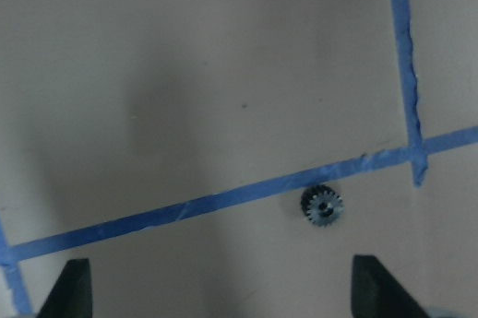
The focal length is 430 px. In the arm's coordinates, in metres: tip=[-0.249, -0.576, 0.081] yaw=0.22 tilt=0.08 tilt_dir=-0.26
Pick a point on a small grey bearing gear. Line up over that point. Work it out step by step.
Small grey bearing gear: pixel (323, 207)
Where the gripper would land: (197, 191)
Offset right in the picture: about 0.071 m
Offset up in the picture: about -0.011 m
Picture right, in the arm's axes = (cos(yaw), sin(yaw)) = (cos(0.22), sin(0.22)) = (0.976, 0.218)
Picture up, in the arm's axes = (-sin(yaw), cos(yaw)) = (-0.218, 0.976)
Move = offset right * picture right + offset up * picture up = 0.071 * (0.976, 0.218) + (-0.011) * (-0.218, 0.976) = (0.072, 0.005) m
Target = tip + move = (-0.249, -0.576) + (0.072, 0.005) = (-0.177, -0.571) m
Length of the move = sqrt(0.072^2 + 0.005^2) = 0.072 m
Lined up before moving (within 0.02 m)? 0.072 >= 0.02, so no
